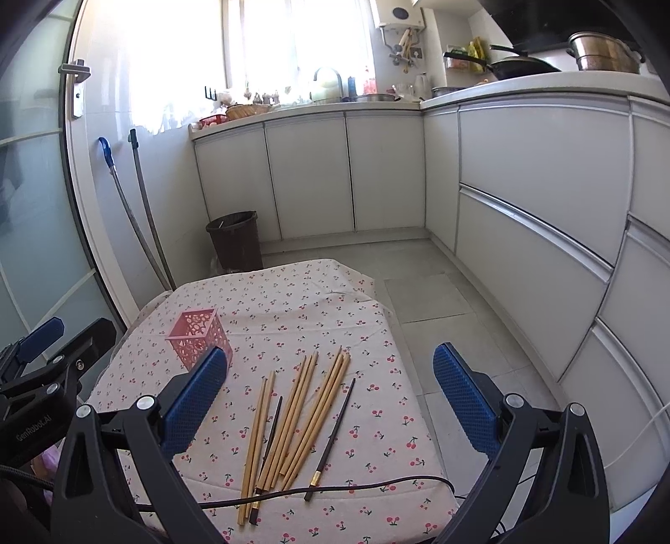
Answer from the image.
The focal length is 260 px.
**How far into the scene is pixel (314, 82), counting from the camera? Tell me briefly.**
Depth: 1.237m.

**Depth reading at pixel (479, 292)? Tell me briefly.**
0.933m, roughly.

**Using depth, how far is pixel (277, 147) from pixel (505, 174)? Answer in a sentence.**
I get 1.016m.

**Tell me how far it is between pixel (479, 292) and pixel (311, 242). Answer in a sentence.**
I get 0.904m.

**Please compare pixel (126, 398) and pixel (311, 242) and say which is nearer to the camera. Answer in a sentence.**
Pixel (126, 398) is the nearer one.

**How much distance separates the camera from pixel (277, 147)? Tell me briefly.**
About 1.150m from the camera.

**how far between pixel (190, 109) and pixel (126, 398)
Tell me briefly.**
1.393m

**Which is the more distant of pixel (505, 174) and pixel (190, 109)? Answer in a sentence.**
Pixel (190, 109) is farther.

